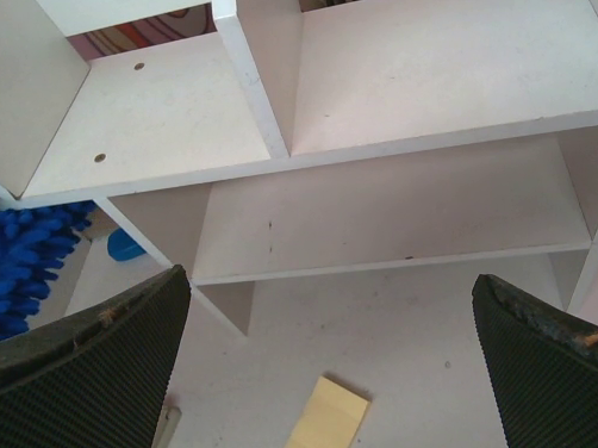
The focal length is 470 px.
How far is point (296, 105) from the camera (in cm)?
29.0
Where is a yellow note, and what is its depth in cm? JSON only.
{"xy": [325, 430], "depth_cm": 41.6}
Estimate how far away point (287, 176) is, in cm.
43.5
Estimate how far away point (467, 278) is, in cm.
47.1
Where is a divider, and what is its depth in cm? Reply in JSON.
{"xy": [256, 7], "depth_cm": 22.9}
